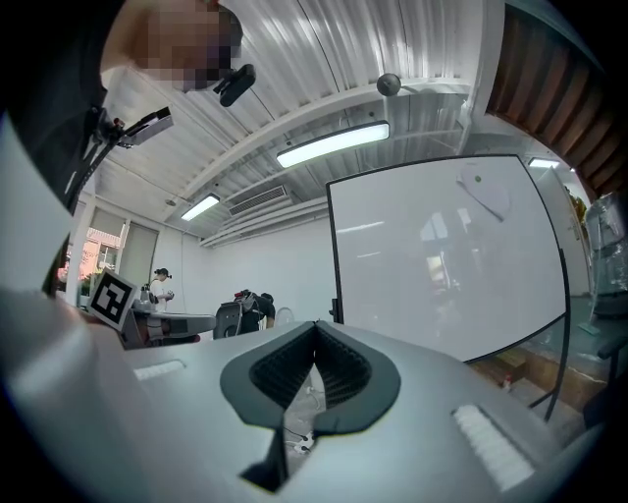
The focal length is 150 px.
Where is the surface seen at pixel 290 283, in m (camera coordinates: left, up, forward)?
(0.462, -0.646, 2.709)

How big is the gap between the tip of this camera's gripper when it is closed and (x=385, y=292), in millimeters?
513

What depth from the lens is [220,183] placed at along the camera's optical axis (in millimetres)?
2086

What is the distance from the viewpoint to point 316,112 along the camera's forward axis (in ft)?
3.588

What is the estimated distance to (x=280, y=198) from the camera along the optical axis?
7.722 ft

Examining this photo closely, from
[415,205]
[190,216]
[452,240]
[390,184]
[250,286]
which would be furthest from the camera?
[250,286]

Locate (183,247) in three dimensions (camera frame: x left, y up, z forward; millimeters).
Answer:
(3494, 47, 3143)

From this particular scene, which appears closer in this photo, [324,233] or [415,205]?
[415,205]

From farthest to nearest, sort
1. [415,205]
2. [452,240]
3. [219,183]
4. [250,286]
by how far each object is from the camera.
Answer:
1. [250,286]
2. [219,183]
3. [415,205]
4. [452,240]

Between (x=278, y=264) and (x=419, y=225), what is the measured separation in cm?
269.5

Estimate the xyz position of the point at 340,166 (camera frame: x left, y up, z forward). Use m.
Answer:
(-0.379, 1.233, 2.040)

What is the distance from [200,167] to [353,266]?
250.9 centimetres

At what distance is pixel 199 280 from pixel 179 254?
883 mm

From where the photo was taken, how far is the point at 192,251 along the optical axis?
3.385 m

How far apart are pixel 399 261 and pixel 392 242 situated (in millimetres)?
83

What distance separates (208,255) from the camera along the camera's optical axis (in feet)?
12.410

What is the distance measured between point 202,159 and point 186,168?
35.7 centimetres

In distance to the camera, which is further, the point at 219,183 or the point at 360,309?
the point at 219,183

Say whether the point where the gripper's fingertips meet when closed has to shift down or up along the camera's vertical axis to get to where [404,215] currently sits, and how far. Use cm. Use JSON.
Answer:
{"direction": "up", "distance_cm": 19.2}

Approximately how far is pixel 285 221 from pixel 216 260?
100.54 inches

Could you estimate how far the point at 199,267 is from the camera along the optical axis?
349.5 centimetres

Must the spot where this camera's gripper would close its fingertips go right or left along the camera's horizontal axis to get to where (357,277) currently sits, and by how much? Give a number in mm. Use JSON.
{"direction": "right", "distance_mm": 176}

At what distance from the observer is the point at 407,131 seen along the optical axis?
1344mm

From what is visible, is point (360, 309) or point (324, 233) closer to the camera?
point (360, 309)

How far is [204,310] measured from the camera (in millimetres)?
3346

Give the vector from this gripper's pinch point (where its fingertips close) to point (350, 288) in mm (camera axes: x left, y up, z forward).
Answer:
(-149, -107, 473)

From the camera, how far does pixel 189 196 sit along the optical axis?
221.9 cm
